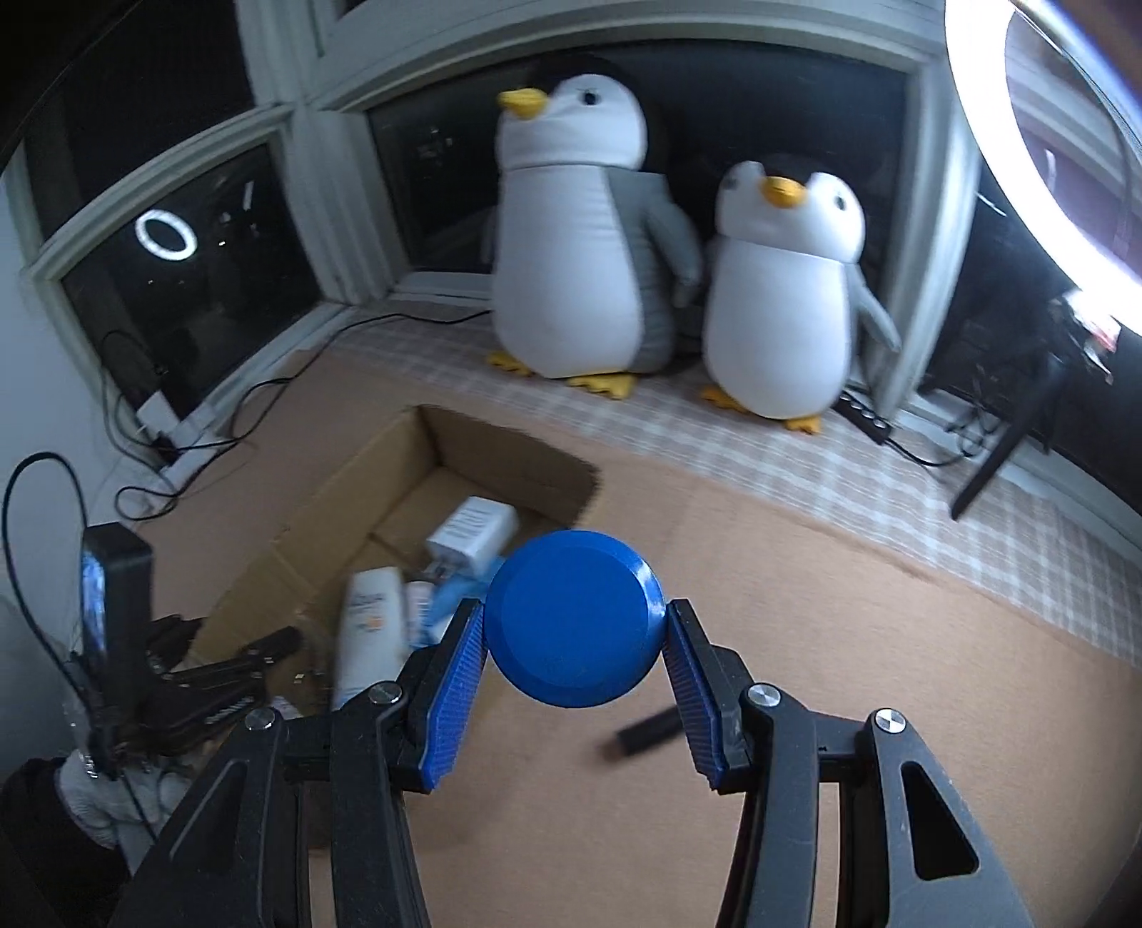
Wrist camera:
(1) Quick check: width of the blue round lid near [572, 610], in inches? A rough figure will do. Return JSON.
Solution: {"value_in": 2}
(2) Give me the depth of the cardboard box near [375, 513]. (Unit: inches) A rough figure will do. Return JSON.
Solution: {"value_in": 12}
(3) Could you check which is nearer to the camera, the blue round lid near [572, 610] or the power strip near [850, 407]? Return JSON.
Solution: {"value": "blue round lid"}
